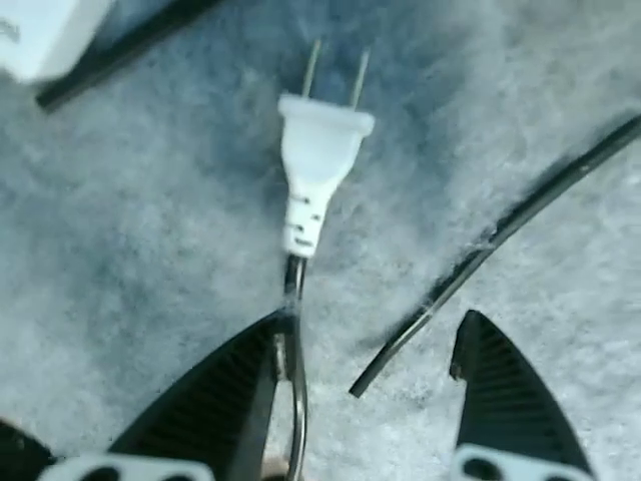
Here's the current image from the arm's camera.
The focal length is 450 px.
The depth of the white two-prong plug at (x=321, y=151) is 118 mm.
The depth at pixel (x=130, y=88) is 122 mm.
Of the two, pixel (x=218, y=407) and pixel (x=152, y=466), the farther is pixel (x=218, y=407).
The estimated depth of pixel (x=85, y=366) from the camera is 162 mm.
Seen from the camera, pixel (x=489, y=86) lies at a depth of 122 mm.
The vector from the white two-prong plug at (x=321, y=151) to pixel (x=164, y=459) has a length of 78 mm.
Measured from the camera, the farther of pixel (x=164, y=459) and pixel (x=299, y=31) is pixel (x=299, y=31).
